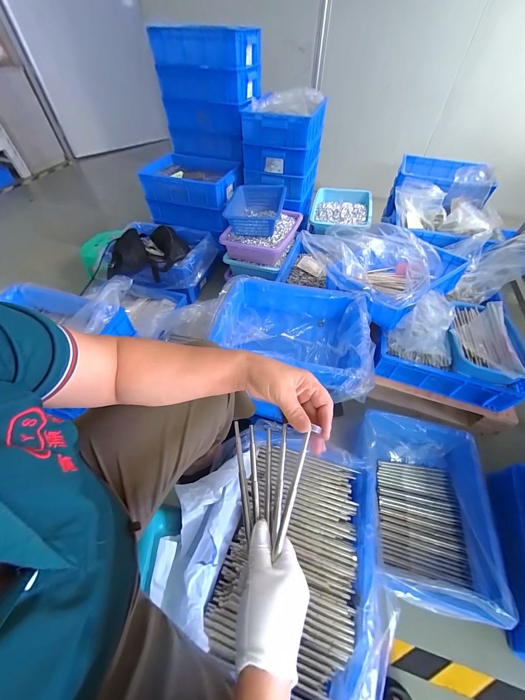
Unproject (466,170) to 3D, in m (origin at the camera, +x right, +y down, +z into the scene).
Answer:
(0.877, -0.772, 1.076)

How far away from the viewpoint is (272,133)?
104.4 cm

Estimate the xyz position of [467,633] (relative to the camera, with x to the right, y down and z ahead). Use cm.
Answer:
(48.5, 67.1, 60.0)

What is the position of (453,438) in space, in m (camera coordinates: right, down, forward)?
(0.604, 0.280, 0.799)

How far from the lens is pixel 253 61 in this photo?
114.4cm

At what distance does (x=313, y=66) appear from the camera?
1732 mm

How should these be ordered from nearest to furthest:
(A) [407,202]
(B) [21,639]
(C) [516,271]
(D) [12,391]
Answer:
(B) [21,639] → (D) [12,391] → (C) [516,271] → (A) [407,202]

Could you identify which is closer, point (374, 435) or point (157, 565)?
point (157, 565)

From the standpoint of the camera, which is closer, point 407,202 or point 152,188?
point 407,202

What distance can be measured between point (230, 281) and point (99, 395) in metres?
0.572

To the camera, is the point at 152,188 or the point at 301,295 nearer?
the point at 301,295

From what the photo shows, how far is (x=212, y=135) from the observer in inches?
49.12

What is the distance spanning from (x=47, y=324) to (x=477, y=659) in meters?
1.052

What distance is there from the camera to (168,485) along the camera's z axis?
1.444 feet

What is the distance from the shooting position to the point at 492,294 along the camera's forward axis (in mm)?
960

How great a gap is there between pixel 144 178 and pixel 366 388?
1.357 meters

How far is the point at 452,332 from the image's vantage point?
0.766 meters

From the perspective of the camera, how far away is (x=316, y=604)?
0.459 m

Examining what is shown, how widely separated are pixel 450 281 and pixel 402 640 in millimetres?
1015

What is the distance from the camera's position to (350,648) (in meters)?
0.422

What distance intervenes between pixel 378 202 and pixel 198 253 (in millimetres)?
1363

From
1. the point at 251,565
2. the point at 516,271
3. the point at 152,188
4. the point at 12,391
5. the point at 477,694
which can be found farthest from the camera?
the point at 152,188

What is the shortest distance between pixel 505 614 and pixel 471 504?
23.3cm
